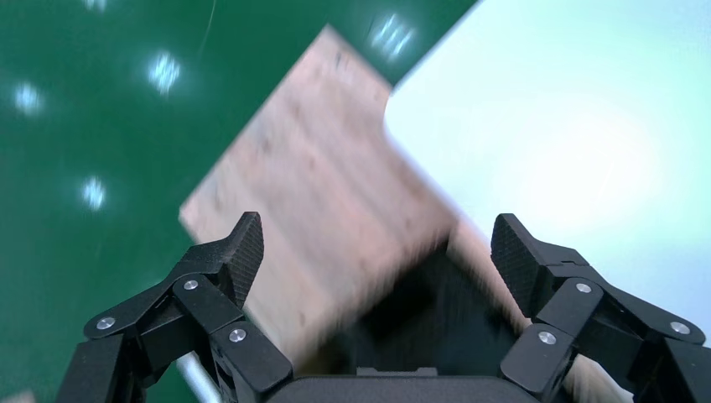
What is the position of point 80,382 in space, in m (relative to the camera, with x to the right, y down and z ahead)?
(-0.057, 0.036, 0.074)

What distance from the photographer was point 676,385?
3.06 inches

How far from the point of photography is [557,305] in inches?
3.78

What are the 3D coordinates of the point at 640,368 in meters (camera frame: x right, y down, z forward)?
(0.075, 0.043, 0.095)

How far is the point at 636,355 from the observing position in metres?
0.10

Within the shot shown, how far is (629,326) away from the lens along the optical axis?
98mm

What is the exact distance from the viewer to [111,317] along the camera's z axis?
9.4 cm

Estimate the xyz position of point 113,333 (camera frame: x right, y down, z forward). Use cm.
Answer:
(-6.0, 3.1, 8.9)

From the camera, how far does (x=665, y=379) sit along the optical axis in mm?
83

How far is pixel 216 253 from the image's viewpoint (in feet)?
0.41

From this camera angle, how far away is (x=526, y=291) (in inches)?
5.07

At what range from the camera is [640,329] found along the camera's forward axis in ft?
0.31
